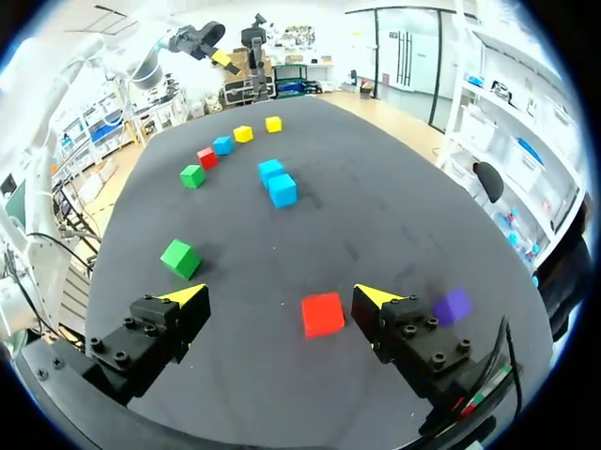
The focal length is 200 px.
Operator: would the blue cube at (283, 187) be more than 0.06 meters across
Robot: Nope.
Operator: Straight-line distance, the green cube at (180, 258) to the blue cube at (283, 187)? A rough figure will do.
Robot: About 0.15 meters, straight-line.
Operator: How far apart, point to point, are the yellow cube at (242, 133) and the red cube at (322, 309)? A rough figure will do.
Robot: I'd say 0.39 meters.
Operator: I need to know which is nearer the camera, the red cube at (322, 309) or the green cube at (180, 258).
Robot: Should be the red cube.
Operator: How far does the blue cube at (283, 187) lie from the point of view of this shot? A rough figure will do.
Robot: Approximately 0.25 meters.
